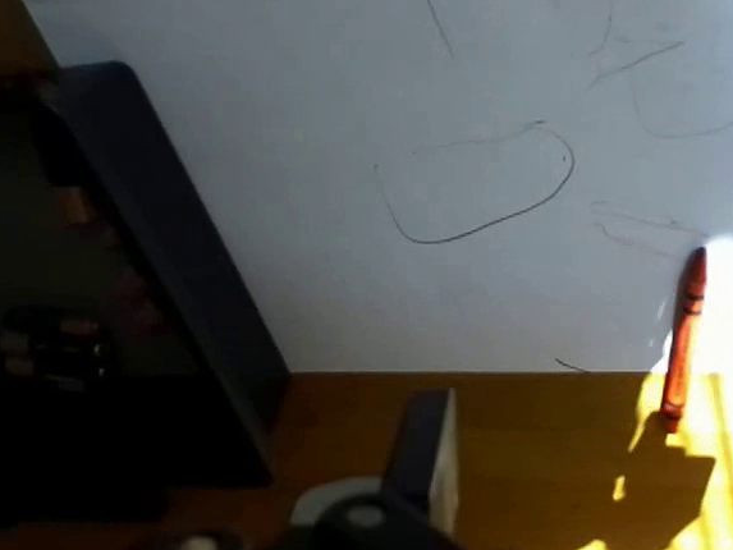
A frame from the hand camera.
As for the red crayon @ <685, 340> and point <425, 376>, the farther away is point <425, 376>.
As for point <65, 317> and point <598, 78>, the farther away is point <65, 317>.
As for point <178, 3> and point <283, 399>, the farther away is point <283, 399>.
Point <239, 301> appears at a camera distance of 37 centimetres.
In camera coordinates, point <142, 339> has a depth of 42 centimetres.
The distance of point <598, 78> from the red crayon @ <685, 340> is about 10 centimetres.
